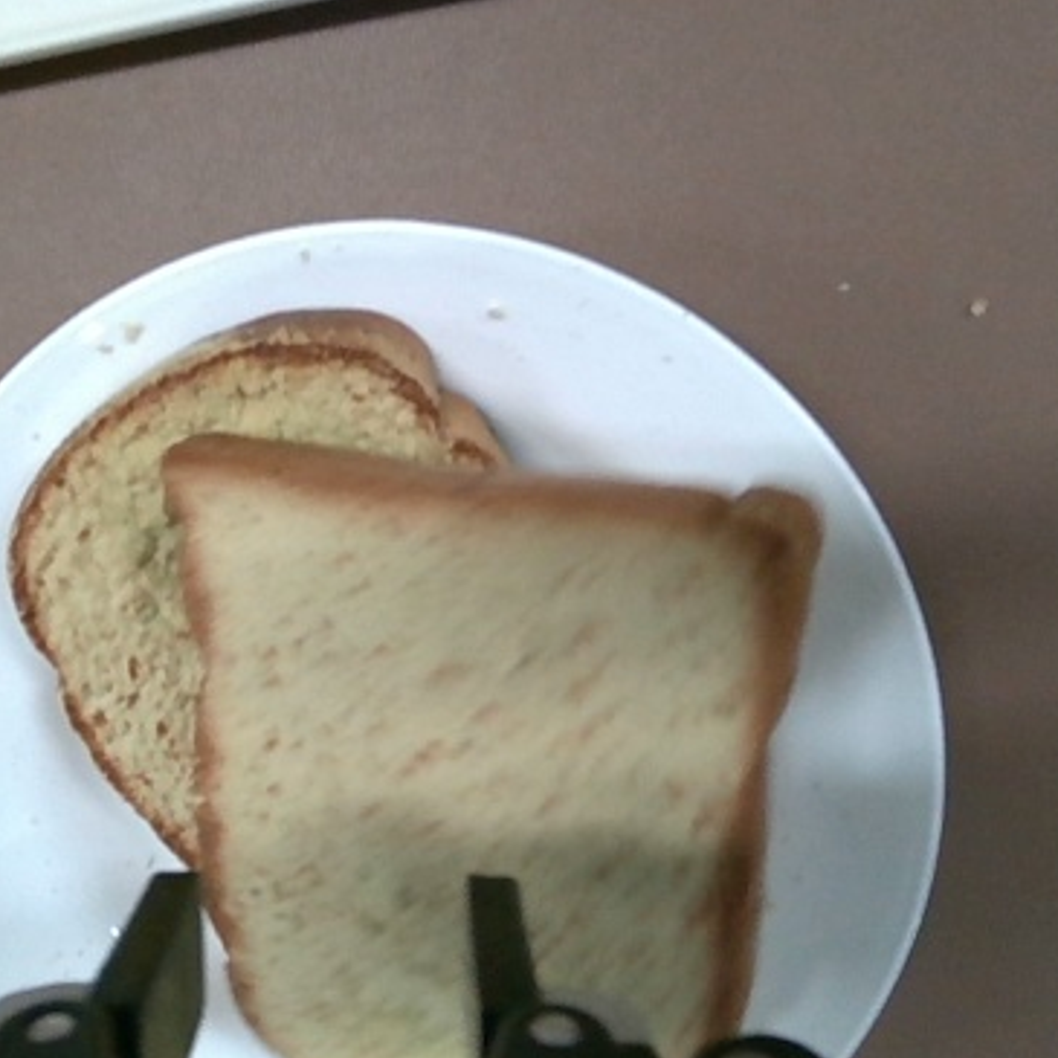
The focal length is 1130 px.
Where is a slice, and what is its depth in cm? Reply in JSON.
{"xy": [479, 673], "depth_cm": 18.5}
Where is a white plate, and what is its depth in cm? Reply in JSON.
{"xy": [21, 862], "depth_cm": 25.7}
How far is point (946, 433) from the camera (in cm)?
24.4
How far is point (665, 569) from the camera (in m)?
0.18
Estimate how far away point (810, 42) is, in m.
0.24
